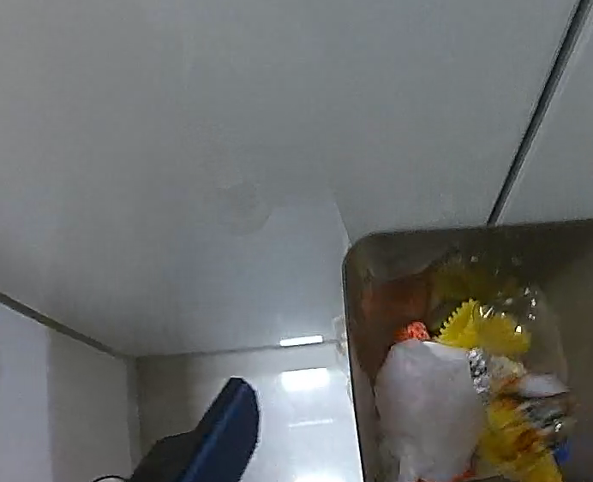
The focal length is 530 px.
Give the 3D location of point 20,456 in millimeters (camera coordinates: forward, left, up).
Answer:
(367, 239, -169)

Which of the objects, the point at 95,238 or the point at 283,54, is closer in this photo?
the point at 283,54

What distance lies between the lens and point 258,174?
24.1 cm

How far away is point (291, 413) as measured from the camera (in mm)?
600

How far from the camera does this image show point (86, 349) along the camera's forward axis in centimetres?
50.7

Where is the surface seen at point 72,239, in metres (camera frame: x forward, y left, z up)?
(0.294, 0.135, 0.001)

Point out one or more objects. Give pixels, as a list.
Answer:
- yellow snack wrapper [522,448]
- white crumpled plastic bag [428,413]

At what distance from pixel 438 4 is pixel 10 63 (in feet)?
0.48

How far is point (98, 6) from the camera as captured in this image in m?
0.14

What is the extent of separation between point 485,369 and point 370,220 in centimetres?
18.6

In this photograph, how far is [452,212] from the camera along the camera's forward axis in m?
0.29

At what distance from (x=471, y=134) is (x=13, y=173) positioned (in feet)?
0.69

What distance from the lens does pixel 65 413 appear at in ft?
1.48

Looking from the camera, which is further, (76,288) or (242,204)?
(76,288)

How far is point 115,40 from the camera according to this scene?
0.511 ft

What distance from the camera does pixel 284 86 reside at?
184 mm

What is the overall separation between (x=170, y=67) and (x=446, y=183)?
0.15m

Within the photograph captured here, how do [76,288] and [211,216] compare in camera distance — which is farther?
[76,288]
